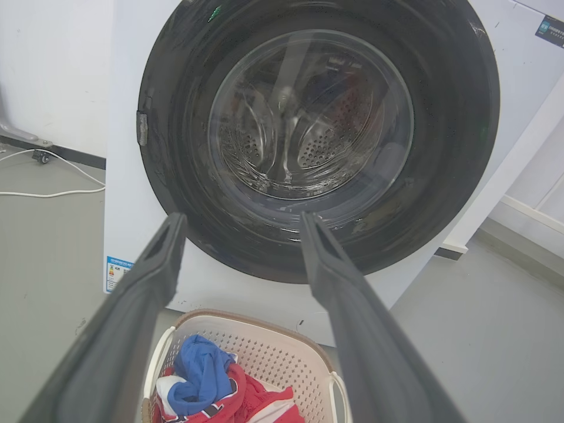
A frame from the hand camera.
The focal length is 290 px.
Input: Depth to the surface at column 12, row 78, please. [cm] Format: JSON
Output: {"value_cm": 87.8}
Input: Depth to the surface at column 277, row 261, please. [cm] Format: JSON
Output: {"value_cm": 51.0}
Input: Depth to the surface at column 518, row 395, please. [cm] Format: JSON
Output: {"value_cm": 82.5}
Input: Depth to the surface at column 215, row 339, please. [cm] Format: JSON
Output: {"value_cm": 56.1}
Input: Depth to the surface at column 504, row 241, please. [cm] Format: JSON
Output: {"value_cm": 159.2}
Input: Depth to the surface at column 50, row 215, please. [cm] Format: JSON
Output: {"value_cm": 78.9}
